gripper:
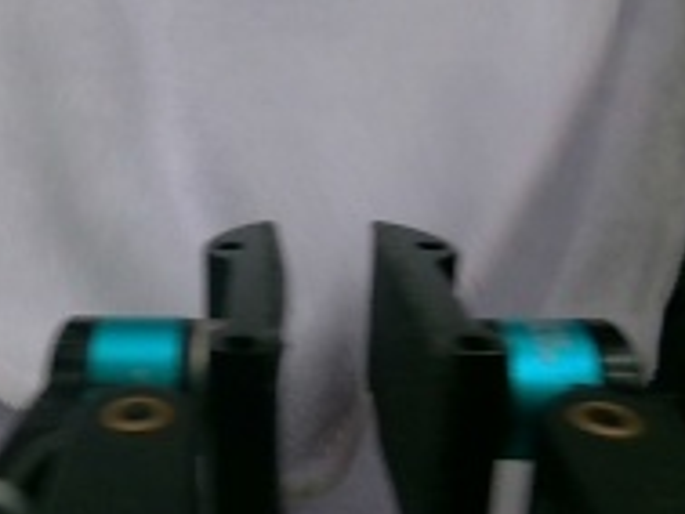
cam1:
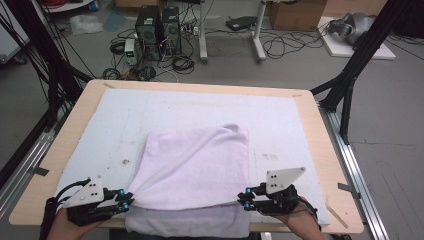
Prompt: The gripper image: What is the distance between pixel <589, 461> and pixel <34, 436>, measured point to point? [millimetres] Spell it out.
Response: forty-eight millimetres

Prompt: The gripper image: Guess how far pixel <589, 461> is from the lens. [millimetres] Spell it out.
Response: sixty-eight millimetres

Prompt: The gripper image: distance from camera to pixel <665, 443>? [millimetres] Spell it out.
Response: seventy-one millimetres

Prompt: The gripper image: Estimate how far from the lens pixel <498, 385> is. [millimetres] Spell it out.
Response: eighty millimetres

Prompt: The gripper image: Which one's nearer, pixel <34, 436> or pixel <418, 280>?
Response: pixel <34, 436>

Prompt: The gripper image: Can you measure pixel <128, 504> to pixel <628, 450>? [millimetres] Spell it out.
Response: forty-two millimetres

